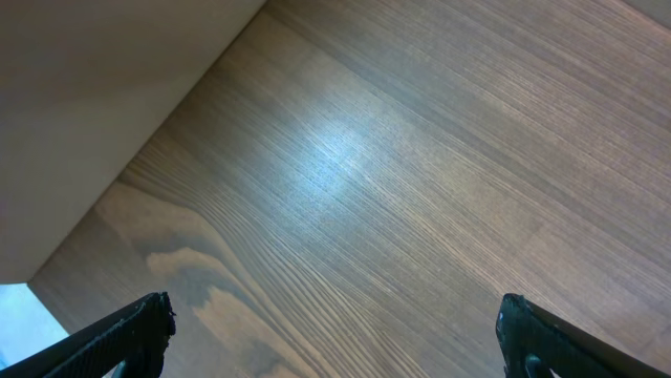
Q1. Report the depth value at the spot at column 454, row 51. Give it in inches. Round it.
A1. 18 in.

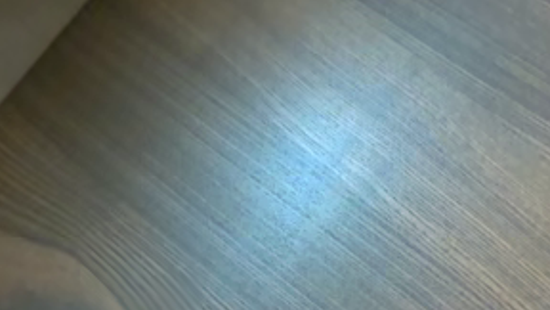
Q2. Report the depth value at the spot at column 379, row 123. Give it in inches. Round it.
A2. 17 in.

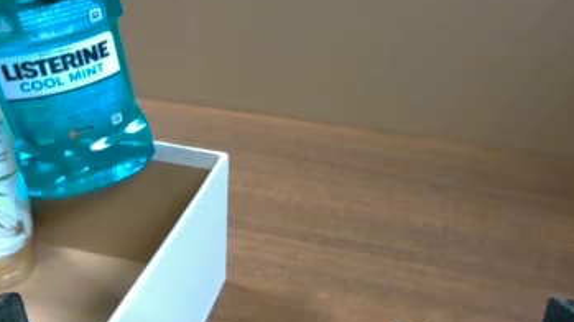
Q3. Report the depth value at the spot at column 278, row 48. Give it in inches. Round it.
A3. 24 in.

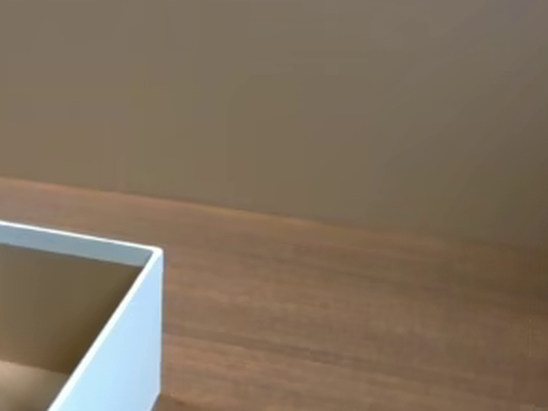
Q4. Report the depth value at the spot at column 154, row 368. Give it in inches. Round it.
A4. 14 in.

